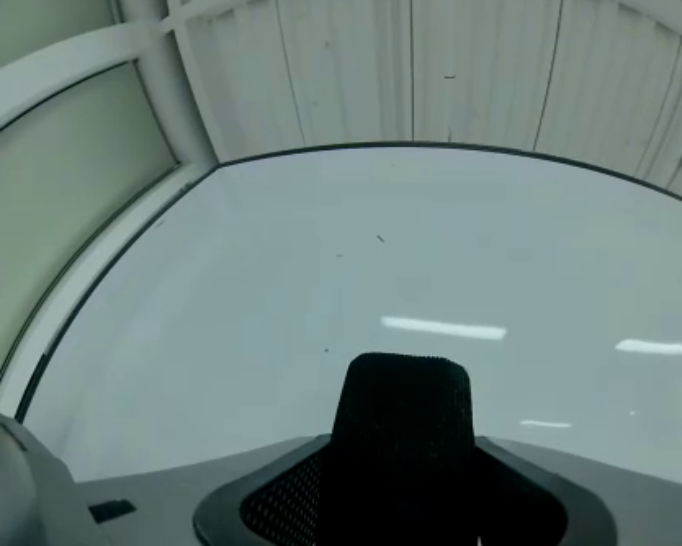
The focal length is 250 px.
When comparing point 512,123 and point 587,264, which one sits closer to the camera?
point 587,264

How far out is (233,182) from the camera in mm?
459

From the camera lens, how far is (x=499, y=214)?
23.1 centimetres

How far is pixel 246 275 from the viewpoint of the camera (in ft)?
0.795

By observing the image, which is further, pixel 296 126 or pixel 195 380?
pixel 296 126

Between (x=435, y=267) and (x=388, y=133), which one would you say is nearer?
(x=435, y=267)

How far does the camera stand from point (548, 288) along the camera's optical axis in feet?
0.498

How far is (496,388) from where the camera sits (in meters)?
0.113

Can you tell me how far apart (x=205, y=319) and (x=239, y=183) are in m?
0.310

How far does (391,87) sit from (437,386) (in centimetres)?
158.2

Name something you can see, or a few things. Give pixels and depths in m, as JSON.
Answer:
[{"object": "board", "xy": [448, 273], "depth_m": 0.186}, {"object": "eraser", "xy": [396, 502], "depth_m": 0.066}]

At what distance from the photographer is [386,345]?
0.500 ft

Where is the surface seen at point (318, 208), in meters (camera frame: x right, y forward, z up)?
(-0.029, 0.305, 0.078)

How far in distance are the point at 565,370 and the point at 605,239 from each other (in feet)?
0.629

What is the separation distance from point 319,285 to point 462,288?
11.4cm

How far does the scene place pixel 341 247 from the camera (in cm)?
23.8

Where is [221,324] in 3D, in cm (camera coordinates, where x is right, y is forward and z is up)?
(-10.2, 20.4, -4.0)

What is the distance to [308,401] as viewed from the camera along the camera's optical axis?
0.138 metres
